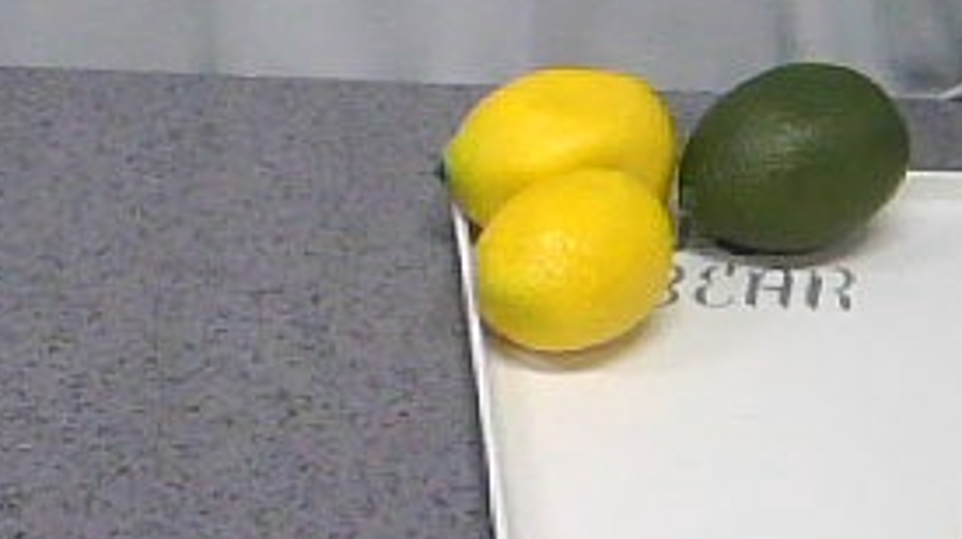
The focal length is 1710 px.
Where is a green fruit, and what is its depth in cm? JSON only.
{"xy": [799, 152], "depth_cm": 59.6}
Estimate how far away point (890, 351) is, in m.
0.58
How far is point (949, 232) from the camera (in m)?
0.66
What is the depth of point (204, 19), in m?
0.74
